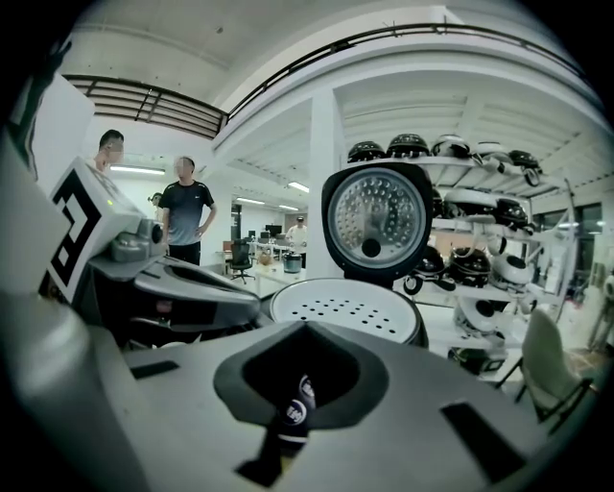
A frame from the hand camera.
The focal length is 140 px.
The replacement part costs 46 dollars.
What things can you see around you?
I can see people, shelves of black and white equipment, chairs, a white disc with holes, a round clear-fronted device, a black-and-white marker and a railing.

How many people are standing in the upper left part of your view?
Two people.

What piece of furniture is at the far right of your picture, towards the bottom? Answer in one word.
Chair

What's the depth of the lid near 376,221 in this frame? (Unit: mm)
316 mm

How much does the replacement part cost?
The replacement part costs 46 dollars.

